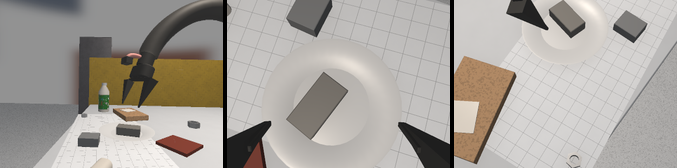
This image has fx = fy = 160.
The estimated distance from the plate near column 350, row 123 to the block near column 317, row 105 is 5.4 cm.
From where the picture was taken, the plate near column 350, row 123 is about 22.4 cm away.
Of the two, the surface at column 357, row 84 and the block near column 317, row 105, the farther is the surface at column 357, row 84.
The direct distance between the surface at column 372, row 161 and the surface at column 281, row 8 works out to 25.4 cm.
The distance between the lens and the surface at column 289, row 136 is 21.7 cm.
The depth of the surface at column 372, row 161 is 20.7 cm.
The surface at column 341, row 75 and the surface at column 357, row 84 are 2.5 cm apart.
